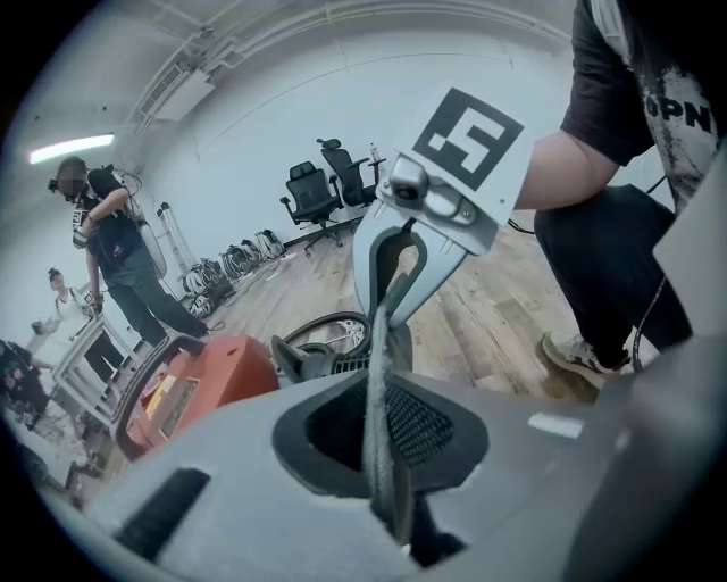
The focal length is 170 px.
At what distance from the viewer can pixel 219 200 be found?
6.826ft

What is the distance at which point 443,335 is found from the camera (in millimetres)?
563

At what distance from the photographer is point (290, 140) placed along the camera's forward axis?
1728 mm

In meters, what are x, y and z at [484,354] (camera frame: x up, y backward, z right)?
(-0.210, -0.453, 0.360)

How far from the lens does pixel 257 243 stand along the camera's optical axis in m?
2.304

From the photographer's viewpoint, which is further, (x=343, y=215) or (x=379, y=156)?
(x=343, y=215)

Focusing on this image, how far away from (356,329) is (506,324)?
0.559 metres

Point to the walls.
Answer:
[262,115]

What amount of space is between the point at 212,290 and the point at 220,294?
5.44 inches

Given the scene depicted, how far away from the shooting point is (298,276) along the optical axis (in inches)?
55.07

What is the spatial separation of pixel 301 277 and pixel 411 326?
103.1 centimetres

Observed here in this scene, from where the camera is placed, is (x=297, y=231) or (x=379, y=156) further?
(x=297, y=231)

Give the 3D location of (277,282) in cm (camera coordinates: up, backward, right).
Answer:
(3.9, -144.3, -82.3)

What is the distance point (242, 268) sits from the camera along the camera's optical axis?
81.91 inches

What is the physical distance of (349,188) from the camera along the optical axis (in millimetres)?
1696

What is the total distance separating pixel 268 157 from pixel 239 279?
68.68 inches

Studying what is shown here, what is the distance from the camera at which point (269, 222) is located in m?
2.327

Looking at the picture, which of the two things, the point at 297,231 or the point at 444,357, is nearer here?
the point at 444,357
